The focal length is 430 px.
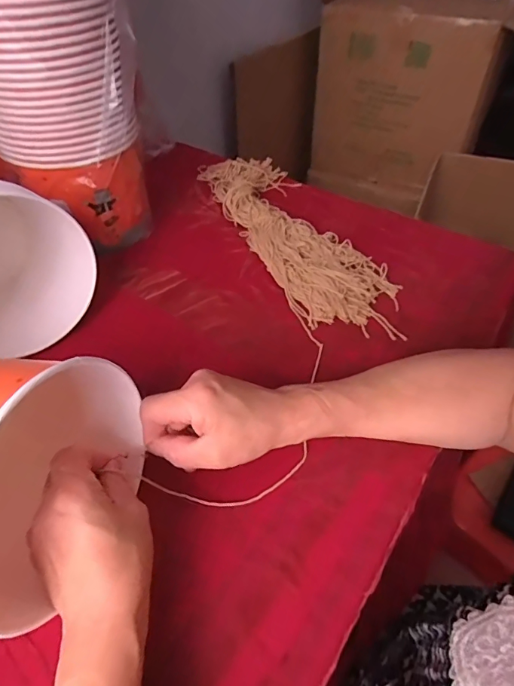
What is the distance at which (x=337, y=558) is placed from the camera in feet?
1.06

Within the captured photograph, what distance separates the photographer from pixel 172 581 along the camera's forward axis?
0.30 metres

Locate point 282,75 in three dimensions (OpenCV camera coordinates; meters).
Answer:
(0.070, -0.737, 1.192)

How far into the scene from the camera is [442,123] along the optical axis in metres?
1.21

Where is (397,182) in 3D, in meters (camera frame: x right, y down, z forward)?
(0.434, -0.497, 1.336)

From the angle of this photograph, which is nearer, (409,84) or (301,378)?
(301,378)

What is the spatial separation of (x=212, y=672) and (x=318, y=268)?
39.4cm

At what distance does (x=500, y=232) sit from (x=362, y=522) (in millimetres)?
1034

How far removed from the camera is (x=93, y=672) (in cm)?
22.8

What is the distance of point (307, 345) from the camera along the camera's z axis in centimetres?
46.3

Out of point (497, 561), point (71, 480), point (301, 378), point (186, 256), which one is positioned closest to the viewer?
point (71, 480)

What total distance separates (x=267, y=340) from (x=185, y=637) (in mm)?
278

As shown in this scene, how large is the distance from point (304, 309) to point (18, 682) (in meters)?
0.39

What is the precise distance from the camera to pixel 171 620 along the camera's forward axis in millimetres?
287

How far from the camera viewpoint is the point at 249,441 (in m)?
0.33

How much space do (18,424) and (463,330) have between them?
449 millimetres

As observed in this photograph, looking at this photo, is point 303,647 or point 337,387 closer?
point 303,647

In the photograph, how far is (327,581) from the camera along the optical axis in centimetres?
31.3

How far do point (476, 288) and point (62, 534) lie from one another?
0.50 m

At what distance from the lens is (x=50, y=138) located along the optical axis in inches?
17.92

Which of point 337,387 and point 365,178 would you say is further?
point 365,178

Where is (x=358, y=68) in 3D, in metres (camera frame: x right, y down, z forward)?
(0.272, -0.735, 1.159)

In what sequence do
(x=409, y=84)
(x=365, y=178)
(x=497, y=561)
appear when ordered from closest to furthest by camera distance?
(x=497, y=561)
(x=409, y=84)
(x=365, y=178)
